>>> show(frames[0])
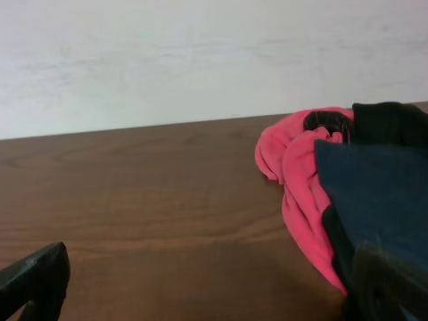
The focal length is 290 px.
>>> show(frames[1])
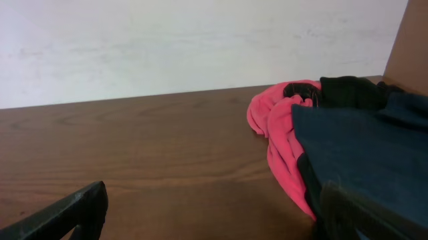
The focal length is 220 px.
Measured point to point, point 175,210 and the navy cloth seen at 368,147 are 28.9 centimeters apart.
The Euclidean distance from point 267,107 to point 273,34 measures 22.3 centimeters.
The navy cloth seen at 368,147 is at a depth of 31.4 centimeters.
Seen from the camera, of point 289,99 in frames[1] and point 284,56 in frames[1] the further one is point 284,56 in frames[1].
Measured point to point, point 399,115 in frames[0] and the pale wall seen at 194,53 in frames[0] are 37.6 centimeters apart.
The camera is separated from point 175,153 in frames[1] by 38.9 centimeters.
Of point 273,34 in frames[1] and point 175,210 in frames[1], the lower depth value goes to point 175,210 in frames[1].
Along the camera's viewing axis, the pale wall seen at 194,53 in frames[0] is 55.2 centimeters out.
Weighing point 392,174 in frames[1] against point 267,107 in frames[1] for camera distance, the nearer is point 392,174 in frames[1].
